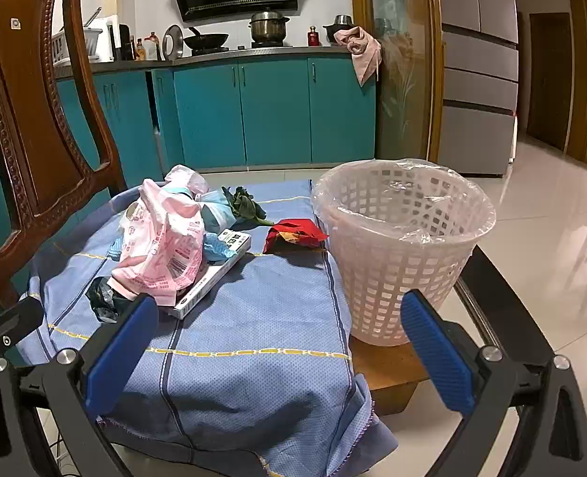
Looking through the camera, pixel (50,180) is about 13.0 inches away.
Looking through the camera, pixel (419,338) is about 3.9 inches away.
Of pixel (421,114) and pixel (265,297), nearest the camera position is pixel (265,297).
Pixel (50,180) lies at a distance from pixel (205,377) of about 15.1 inches.
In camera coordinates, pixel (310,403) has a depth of 8.3 inches.
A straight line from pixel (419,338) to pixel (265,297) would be 8.6 inches long.
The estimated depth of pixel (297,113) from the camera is 65.8 inches.
